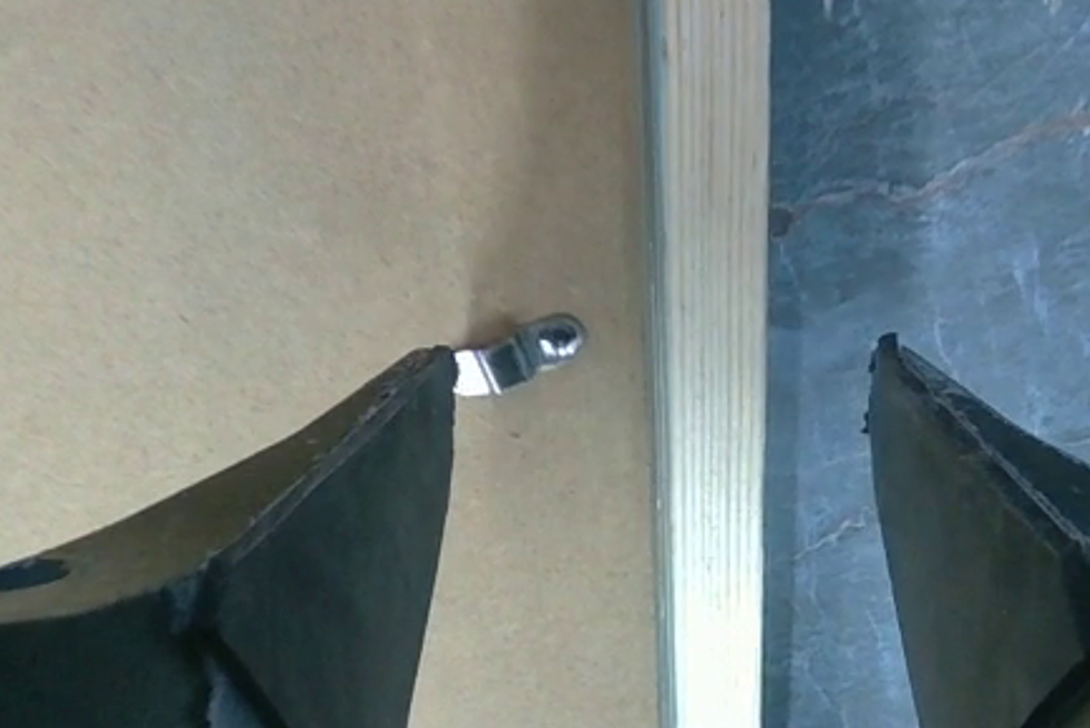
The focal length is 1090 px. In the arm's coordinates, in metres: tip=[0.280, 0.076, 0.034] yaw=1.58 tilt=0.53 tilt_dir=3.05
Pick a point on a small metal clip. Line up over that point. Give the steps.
Small metal clip: pixel (522, 358)
Going straight down, the gripper lands at: (655, 326)
Error right in the picture ≈ -0.020 m
Error up in the picture ≈ -0.006 m
Picture right, in the arm's axes = (cos(yaw), sin(yaw)) = (cos(1.58), sin(1.58)) = (-0.009, 1.000)
Picture up, in the arm's axes = (-sin(yaw), cos(yaw)) = (-1.000, -0.009)
Move = error right × picture right + error up × picture up = -0.020 × (-0.009, 1.000) + (-0.006) × (-1.000, -0.009) = (0.006, -0.020) m
Goal = tip + move = (0.280, 0.076) + (0.006, -0.020) = (0.286, 0.056) m
Distance to move = √(0.006² + (-0.020)²) = 0.021 m
Lined up before the move (within 0.02 m)? 0.021 ≥ 0.02, so no
